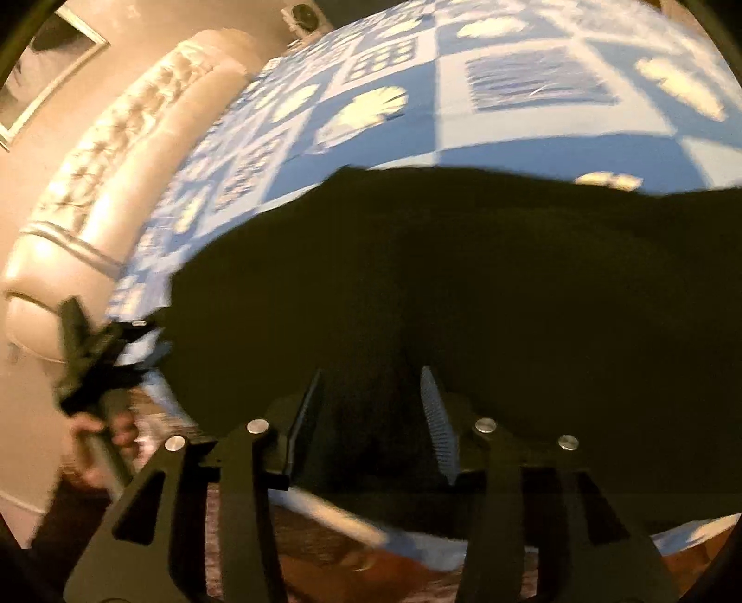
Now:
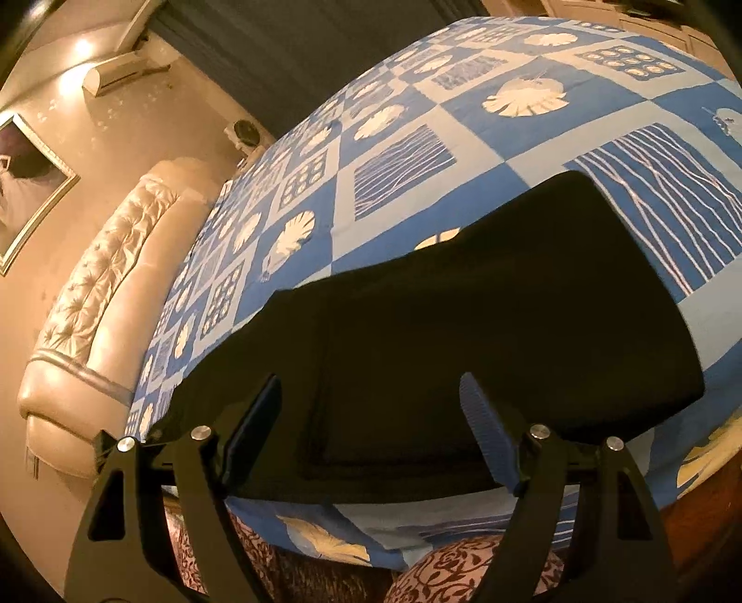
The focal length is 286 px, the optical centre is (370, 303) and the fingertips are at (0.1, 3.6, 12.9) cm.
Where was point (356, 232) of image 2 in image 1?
[477, 125]
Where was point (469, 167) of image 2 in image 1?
[640, 117]
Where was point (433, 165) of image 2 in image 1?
[588, 94]
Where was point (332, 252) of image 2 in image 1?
[438, 138]
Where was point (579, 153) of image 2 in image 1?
out of view
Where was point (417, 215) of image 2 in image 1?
[572, 140]
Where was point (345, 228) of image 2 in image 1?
[458, 116]
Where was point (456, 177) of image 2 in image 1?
[624, 120]
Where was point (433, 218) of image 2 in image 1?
[597, 153]
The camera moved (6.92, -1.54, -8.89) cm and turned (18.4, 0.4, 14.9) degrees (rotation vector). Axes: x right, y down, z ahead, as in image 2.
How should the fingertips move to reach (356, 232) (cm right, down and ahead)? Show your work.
Match in image 1: (477, 125)
Lens distortion: too large to triangulate
Estimated depth: about 31.2 cm
Right of the camera: about -1.5 cm
Down from the camera: about -8.0 cm
Offset = (right, down, depth) - fingertips = (-1.5, -8.0, 31.2) - (0.1, 3.6, 12.9) = (-1.6, -11.6, 18.3) cm
Between the fingers? no
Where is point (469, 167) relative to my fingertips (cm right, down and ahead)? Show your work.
Match in image 1: (640, 117)
Lens distortion: too large to triangulate
Estimated depth: about 25.0 cm
Right of the camera: about 9.9 cm
Down from the camera: about -13.6 cm
Offset = (right, down, depth) - fingertips = (9.9, -13.6, 25.0) - (0.1, 3.6, 12.9) = (9.8, -17.2, 12.1) cm
Between the fingers? no
